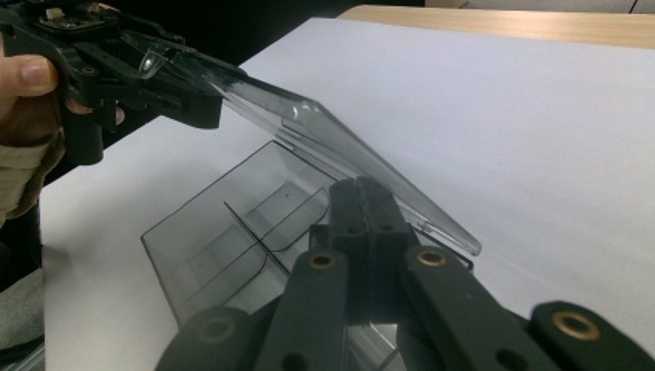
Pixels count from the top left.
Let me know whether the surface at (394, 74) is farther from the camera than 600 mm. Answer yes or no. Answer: no
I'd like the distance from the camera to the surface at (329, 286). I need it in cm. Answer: 6.2 cm
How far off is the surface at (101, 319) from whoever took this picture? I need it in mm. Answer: 255 mm
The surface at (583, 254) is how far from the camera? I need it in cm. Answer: 18.0 cm
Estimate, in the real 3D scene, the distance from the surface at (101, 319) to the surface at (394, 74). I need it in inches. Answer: 13.9 in
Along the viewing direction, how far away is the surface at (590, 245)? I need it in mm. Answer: 182 mm
